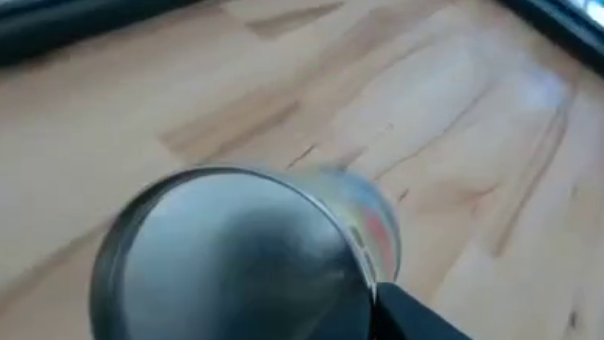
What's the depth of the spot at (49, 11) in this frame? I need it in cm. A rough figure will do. Roughly 26 cm.
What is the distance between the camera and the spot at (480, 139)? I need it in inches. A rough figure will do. Roughly 14 in.
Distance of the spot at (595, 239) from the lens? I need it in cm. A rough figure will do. It's about 33 cm away.
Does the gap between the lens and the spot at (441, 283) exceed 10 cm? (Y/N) Y
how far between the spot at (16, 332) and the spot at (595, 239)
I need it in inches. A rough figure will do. It comes to 13 in.
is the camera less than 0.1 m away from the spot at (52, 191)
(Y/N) N
